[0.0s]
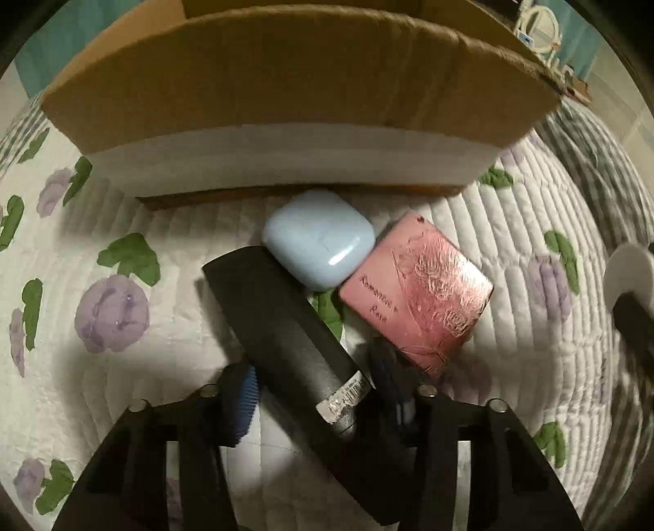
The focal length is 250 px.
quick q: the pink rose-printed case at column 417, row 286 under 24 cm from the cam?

Yep

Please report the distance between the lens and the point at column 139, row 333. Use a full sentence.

The depth of the point at column 139, row 333 is 9.6 cm.

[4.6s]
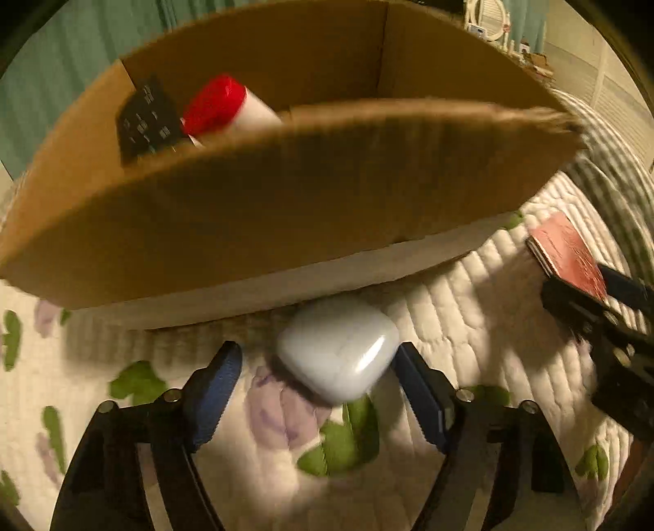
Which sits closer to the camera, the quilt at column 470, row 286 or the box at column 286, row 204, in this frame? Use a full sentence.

Of the quilt at column 470, row 286 and the box at column 286, row 204, the lower depth value goes to the box.

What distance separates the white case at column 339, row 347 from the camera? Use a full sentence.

The range from the camera to the white case at column 339, row 347 is 10.4 cm.

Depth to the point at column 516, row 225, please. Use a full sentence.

The camera is separated from the point at column 516, row 225 by 13.3 cm.

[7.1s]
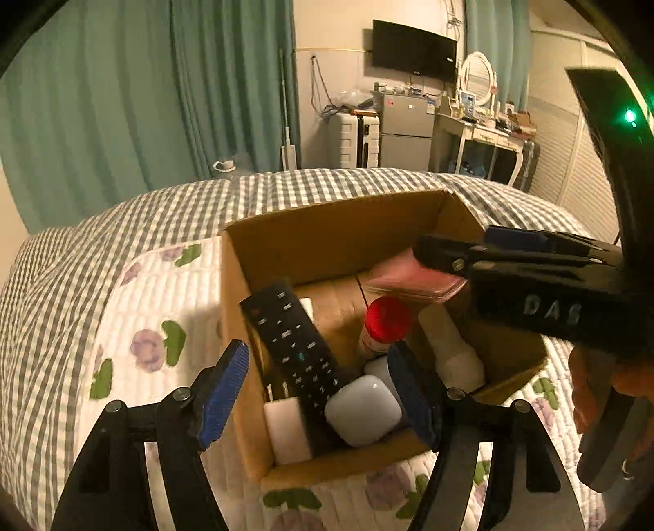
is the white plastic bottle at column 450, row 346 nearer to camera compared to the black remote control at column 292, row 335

Nope

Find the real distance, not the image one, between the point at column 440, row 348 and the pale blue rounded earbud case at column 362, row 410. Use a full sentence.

The 3D distance between the point at column 440, row 348 and the pale blue rounded earbud case at column 362, row 410 comes to 10.7 cm.

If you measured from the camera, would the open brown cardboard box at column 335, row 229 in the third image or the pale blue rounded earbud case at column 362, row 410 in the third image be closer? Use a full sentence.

Between the open brown cardboard box at column 335, row 229 in the third image and the pale blue rounded earbud case at column 362, row 410 in the third image, the one closer to the camera is the pale blue rounded earbud case.

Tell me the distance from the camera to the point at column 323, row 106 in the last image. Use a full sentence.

The distance from the camera to the point at column 323, row 106 in the last image is 162.1 cm.

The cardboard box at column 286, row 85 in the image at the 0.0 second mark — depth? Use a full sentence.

The depth of the cardboard box at column 286, row 85 in the image at the 0.0 second mark is 6.0 cm.

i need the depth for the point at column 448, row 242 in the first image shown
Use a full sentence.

Seen from the camera, the point at column 448, row 242 in the first image shown lies at a depth of 12.6 cm.

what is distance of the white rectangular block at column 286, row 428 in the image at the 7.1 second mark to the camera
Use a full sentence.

Seen from the camera, the white rectangular block at column 286, row 428 in the image at the 7.1 second mark lies at a depth of 15.8 cm.

